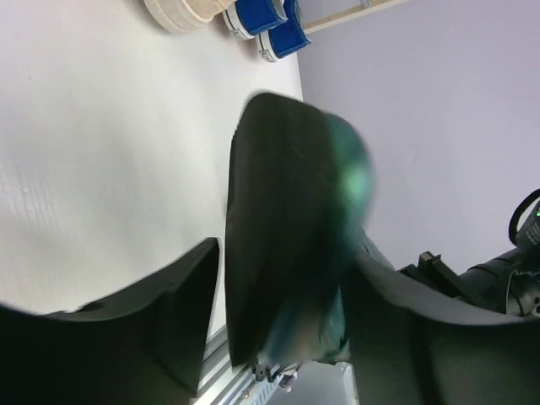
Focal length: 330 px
Input: what depth is pixel (40, 218) at
Output: 269 millimeters
Input: Depth check: which is nearer the camera, pixel (380, 166) or pixel (138, 249)?
Output: pixel (138, 249)
Input: is pixel (152, 163) nearer to camera compared to pixel (25, 278)
True or false?
Output: false
Input: How far is pixel (380, 166) from pixel (152, 163)?
Output: 533 millimeters
Input: Tell me the distance from the camera to pixel (3, 207).
Output: 248 millimeters
Input: What is the depth value of pixel (67, 105)?
Output: 294 millimeters
